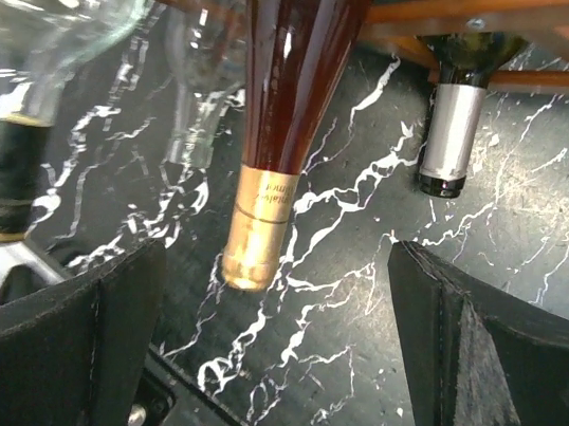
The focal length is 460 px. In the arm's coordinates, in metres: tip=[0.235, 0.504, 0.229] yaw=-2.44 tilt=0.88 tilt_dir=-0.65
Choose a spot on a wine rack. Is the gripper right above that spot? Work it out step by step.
Wine rack: at (540, 2)
Going straight down, the gripper lands at: (357, 214)
Offset right in the picture ≈ 0.086 m
Offset up in the picture ≈ 0.083 m
Picture right, in the arm's axes = (cos(yaw), sin(yaw)) = (cos(-2.44), sin(-2.44)) = (-0.764, -0.645)
Picture up, in the arm's axes = (-sin(yaw), cos(yaw)) = (0.645, -0.764)
Move = offset right × picture right + offset up × picture up = 0.086 × (-0.764, -0.645) + 0.083 × (0.645, -0.764) = (-0.012, -0.119) m
Goal = tip + move = (0.235, 0.504) + (-0.012, -0.119) = (0.223, 0.385) m
Distance to move = √((-0.012)² + (-0.119)²) = 0.120 m
Lined up (within 0.02 m)? 0.120 ≥ 0.02, so no
